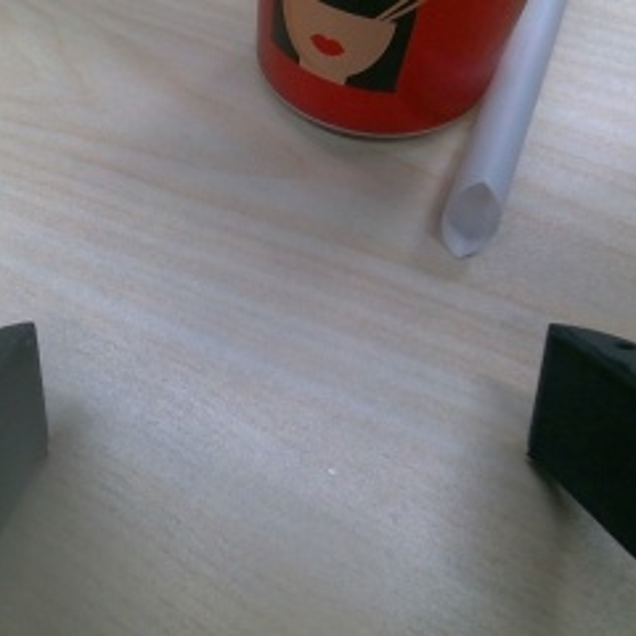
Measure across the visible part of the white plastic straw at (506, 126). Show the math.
True size ≈ 1.0 cm
Edge pixels: (478, 118), (526, 133)
Apparent size = √((526 - 478)² + (133 - 118)²) = 50 px
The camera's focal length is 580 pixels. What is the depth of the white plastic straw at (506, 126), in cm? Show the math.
Distance from the camera = focal length · true size / apparent size = 580 · 1.0 / 50 = 11.6 cm
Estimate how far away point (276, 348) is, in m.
0.112
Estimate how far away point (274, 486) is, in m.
0.100
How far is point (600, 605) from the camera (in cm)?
9.1
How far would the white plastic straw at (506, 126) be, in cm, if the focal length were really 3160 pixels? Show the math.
Distance from the camera = focal length · true size / apparent size = 3160 · 1.0 / 50 = 63.2 cm
